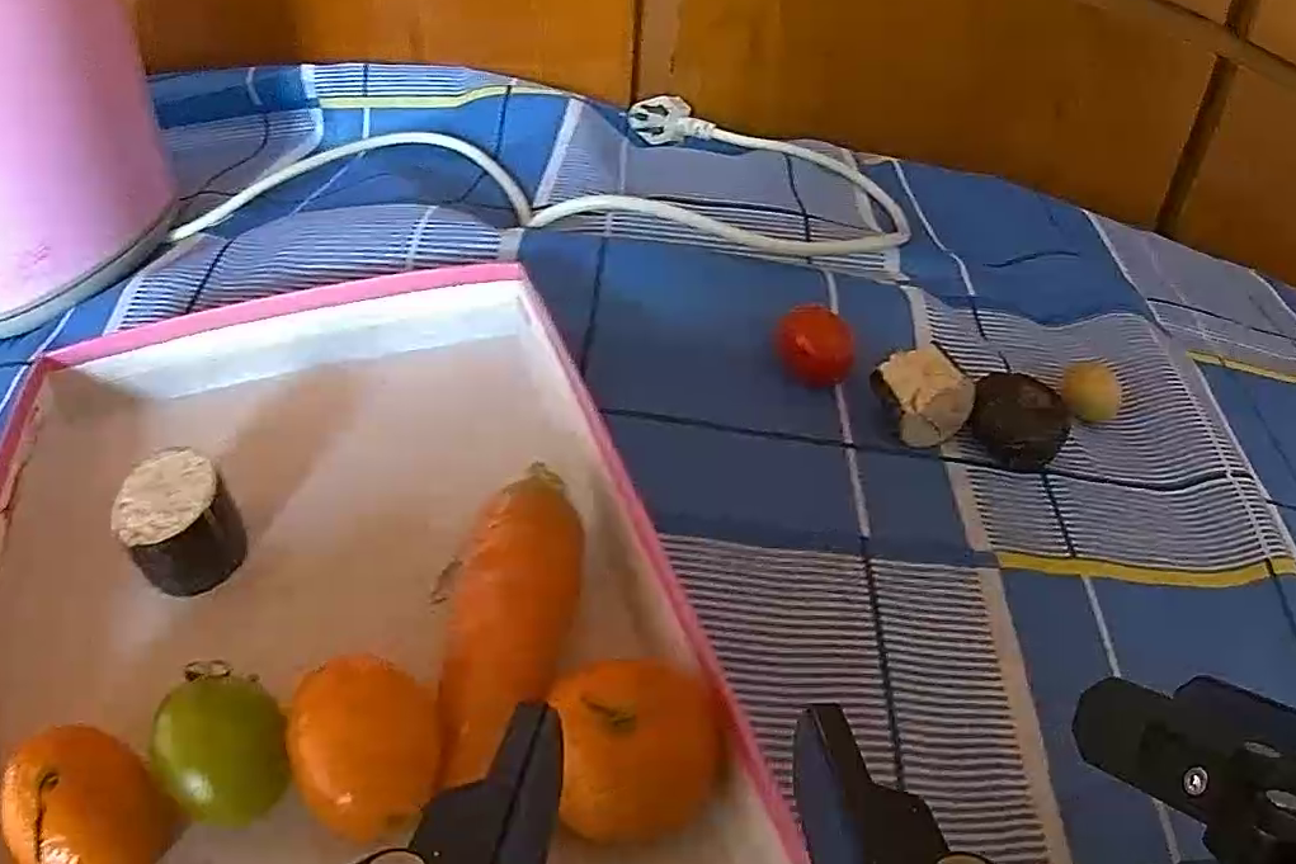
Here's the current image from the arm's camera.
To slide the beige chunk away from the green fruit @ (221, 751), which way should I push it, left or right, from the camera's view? right
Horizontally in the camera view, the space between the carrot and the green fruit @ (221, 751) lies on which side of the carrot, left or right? left
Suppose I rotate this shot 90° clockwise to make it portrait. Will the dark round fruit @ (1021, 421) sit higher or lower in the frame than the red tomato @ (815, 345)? lower
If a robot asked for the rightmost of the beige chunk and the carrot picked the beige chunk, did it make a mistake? no
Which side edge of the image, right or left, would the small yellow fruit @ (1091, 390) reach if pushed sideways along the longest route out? left
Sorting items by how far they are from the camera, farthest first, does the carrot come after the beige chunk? yes
